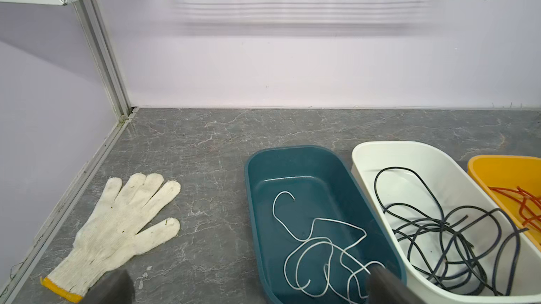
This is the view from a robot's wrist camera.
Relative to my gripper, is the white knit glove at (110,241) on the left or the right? left
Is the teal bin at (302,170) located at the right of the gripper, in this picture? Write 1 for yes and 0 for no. 1
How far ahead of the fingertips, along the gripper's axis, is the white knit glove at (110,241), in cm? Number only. 19.9
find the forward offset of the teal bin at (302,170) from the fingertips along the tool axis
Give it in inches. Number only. 12.2
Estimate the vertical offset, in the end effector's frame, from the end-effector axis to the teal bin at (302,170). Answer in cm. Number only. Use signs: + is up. -14.1
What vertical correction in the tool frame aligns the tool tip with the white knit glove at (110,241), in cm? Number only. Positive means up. -18.5
